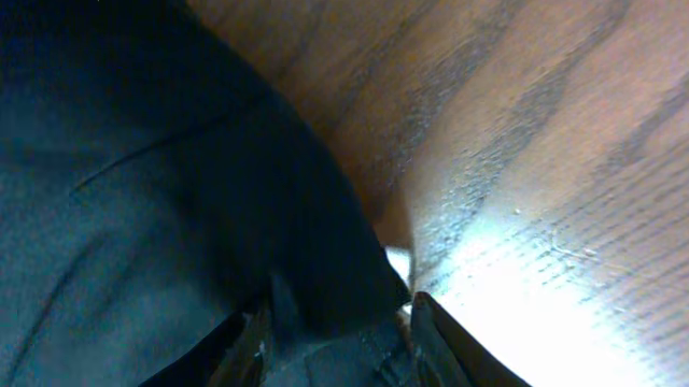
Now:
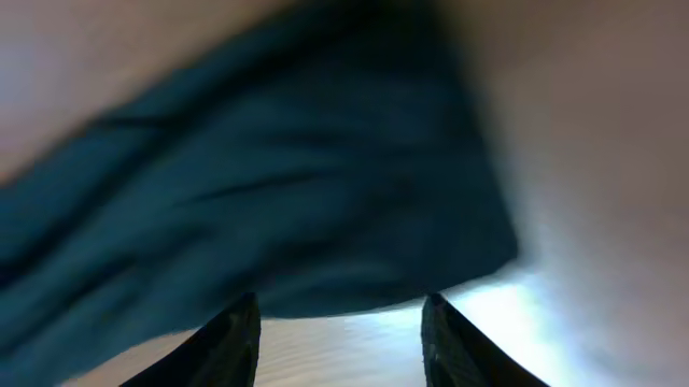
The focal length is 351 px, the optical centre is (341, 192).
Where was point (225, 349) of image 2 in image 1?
on the gripper
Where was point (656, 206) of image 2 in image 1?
out of view
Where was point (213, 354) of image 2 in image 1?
on the gripper
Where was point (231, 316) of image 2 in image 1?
on the gripper
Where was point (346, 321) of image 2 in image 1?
out of view
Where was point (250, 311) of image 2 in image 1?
on the gripper
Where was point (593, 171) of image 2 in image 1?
out of view
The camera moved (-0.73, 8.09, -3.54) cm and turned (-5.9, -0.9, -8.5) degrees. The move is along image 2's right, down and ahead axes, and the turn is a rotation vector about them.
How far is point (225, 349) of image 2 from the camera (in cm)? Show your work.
Match in image 1: it moves with the camera, so can't triangulate
Estimated depth ≈ 6.8 cm
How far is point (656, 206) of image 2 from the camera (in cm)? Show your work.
Match in image 1: out of view, so can't triangulate
Estimated depth ≈ 14.9 cm
